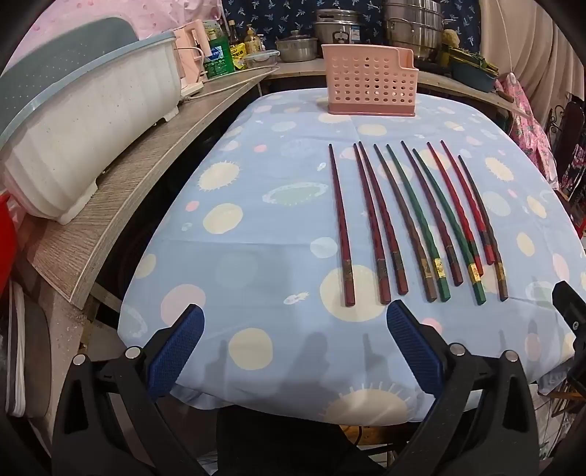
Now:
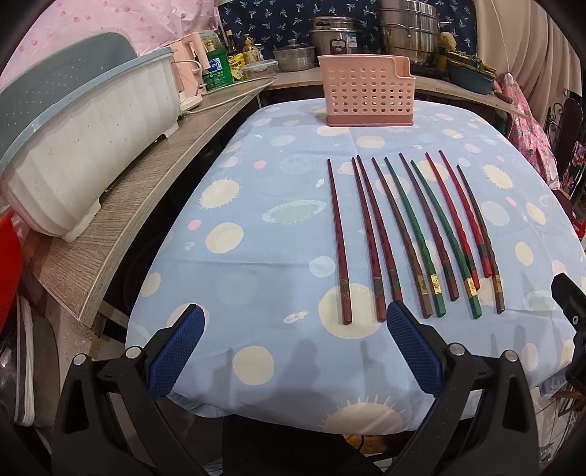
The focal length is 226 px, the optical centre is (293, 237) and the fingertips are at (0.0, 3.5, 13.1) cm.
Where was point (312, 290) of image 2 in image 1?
[314, 271]
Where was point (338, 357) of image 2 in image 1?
[341, 341]
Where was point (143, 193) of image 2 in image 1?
[141, 173]
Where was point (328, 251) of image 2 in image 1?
[330, 232]
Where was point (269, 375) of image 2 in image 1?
[267, 360]
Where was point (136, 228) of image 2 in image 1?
[133, 208]
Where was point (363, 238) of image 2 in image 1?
[366, 221]
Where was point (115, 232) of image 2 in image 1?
[111, 211]
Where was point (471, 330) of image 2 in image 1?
[475, 316]
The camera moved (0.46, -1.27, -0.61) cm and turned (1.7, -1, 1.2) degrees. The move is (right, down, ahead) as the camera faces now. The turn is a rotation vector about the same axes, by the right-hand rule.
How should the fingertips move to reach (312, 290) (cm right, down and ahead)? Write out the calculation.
Match in image 1: (314, 271)
Lens distortion: small
Corrected for the turn = (314, 271) rotated by (-1.7, 1, -1.2) degrees = (319, 277)
Shift in y = 277 - 290 = -13 px
Pixels from centre = 277 - 237 = 40 px
Depth = (focal length × move down - pixels from centre × move ahead) / shift = (226 × (-1.27) - 40 × (-0.61)) / (-13) = (-287.02 - (-24.4)) / (-13) = -262.62 / (-13) = 20.2 cm
Right of the camera ≈ 1.7 cm
Down from the camera ≈ 4.9 cm
Offset = (right, down, depth) - fingertips = (1.7, 4.9, 20.2) - (0.0, 3.5, 13.1) = (1.7, 1.4, 7.1) cm
If I closed now, would that point be between the fingertips? no
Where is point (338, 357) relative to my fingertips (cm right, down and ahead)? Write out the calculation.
Match in image 1: (341, 341)
Lens distortion: too large to triangulate
Depth by eye ≈ 15.3 cm
Right of the camera ≈ 3.5 cm
Down from the camera ≈ 9.2 cm
Offset = (right, down, depth) - fingertips = (3.5, 9.2, 15.3) - (0.0, 3.5, 13.1) = (3.5, 5.7, 2.2) cm
If I closed now, would that point be between the fingertips? no
